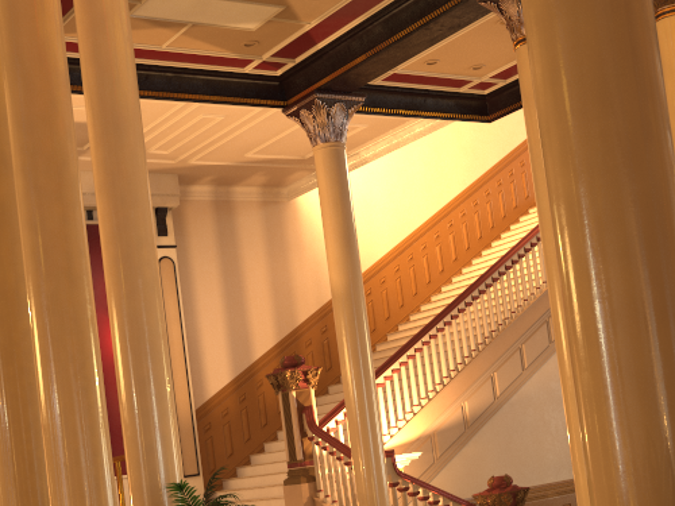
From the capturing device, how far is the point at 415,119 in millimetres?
15520

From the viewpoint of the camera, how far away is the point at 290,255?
18284 mm

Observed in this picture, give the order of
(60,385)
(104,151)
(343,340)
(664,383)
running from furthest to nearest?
(343,340) > (104,151) > (60,385) > (664,383)

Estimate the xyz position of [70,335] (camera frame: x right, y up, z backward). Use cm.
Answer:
(-140, -44, -628)

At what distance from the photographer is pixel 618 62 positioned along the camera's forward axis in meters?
3.10

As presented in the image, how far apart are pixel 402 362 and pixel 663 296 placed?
444 inches

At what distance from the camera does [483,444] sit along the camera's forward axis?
1475 cm

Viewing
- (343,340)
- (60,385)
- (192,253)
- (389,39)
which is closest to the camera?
(60,385)

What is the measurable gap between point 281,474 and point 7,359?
8911 millimetres

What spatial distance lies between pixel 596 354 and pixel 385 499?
30.5 ft

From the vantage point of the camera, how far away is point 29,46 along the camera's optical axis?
6.54m

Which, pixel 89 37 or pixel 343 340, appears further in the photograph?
pixel 343 340

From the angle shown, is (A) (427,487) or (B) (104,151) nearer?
(B) (104,151)

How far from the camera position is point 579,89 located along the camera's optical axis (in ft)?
10.2

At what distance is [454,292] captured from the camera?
1917 cm

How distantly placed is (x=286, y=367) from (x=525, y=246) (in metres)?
4.18

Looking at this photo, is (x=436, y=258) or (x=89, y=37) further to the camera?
(x=436, y=258)

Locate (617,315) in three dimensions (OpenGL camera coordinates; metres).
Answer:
(0.73, -0.16, -3.00)

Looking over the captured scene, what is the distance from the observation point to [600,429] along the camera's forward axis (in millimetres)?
3009

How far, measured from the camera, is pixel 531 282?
15.7 m

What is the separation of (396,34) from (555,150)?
8.39 meters

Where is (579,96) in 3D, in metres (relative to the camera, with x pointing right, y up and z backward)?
(0.63, 0.41, -3.11)

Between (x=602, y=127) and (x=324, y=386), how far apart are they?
15238mm
